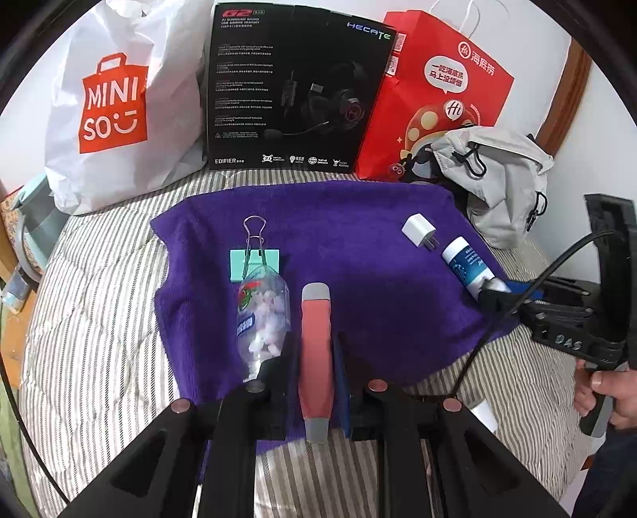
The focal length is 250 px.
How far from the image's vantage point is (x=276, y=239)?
0.236m

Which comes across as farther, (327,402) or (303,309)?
(303,309)

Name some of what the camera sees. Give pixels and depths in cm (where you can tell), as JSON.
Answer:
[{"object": "red paper bag", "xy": [438, 100], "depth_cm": 23.3}, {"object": "purple towel", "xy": [358, 239], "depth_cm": 25.7}, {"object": "black headset box", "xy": [295, 92], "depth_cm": 23.0}, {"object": "white shopping bag", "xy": [116, 108]}, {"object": "striped bed cover", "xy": [92, 319]}, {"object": "green binder clip", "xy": [255, 261]}]

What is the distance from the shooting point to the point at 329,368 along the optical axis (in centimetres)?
10.9

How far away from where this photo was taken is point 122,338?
154mm

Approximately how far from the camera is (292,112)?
0.252 meters

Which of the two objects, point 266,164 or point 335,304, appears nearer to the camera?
point 335,304

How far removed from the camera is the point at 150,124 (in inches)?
6.56

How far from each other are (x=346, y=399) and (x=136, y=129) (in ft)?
0.903

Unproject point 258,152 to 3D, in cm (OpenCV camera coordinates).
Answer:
(-7.4, -16.5, 29.1)

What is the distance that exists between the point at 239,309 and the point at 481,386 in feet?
0.772

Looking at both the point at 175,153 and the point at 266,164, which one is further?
the point at 266,164

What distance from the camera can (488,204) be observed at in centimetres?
26.3

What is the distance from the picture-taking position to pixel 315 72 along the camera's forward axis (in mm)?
210

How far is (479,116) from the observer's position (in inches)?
10.03

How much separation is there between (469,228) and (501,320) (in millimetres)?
127

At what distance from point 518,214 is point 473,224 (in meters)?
0.084

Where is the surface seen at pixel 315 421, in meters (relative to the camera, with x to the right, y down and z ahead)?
(0.001, 0.066, 0.098)
